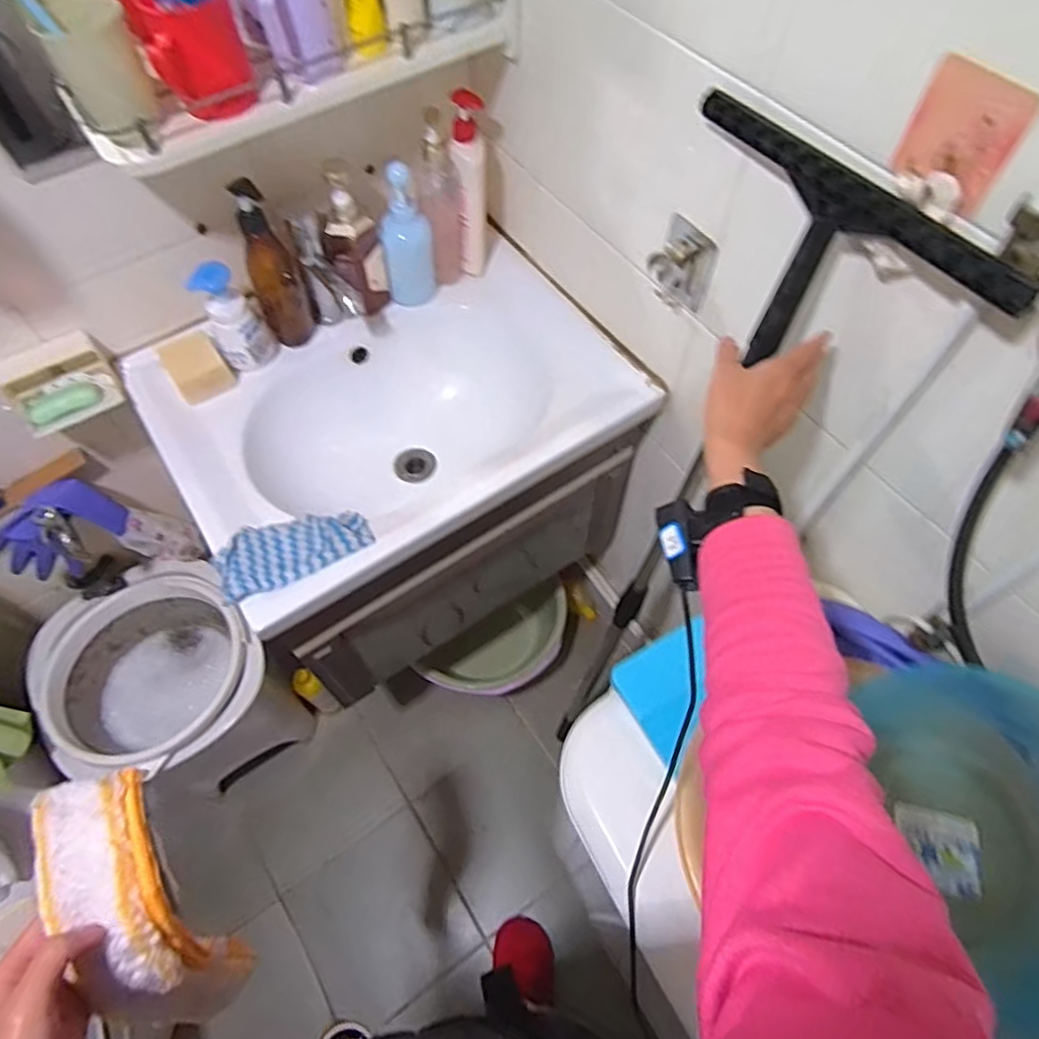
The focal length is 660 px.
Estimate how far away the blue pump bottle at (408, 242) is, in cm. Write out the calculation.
Endpoints: (394, 160), (418, 306)
Physical size ≈ 21.6 cm
Size in pixels = sqrt((418 - 394)^2 + (306 - 160)^2) = 148 px
Distance from the camera = focal length * physical size / size in pixels = 660 * 21.6 / 148 = 96.3 cm
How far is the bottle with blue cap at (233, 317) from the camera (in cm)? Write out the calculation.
Endpoints: (199, 265), (261, 367)
Physical size ≈ 16.4 cm
Size in pixels = sqrt((261 - 199)^2 + (367 - 265)^2) = 119 px
Distance from the camera = focal length * physical size / size in pixels = 660 * 16.4 / 119 = 91.0 cm
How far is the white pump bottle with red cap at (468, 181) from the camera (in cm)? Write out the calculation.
Endpoints: (467, 88), (470, 276)
Physical size ≈ 27.3 cm
Size in pixels = sqrt((470 - 467)^2 + (276 - 88)^2) = 188 px
Distance from the camera = focal length * physical size / size in pixels = 660 * 27.3 / 188 = 95.8 cm
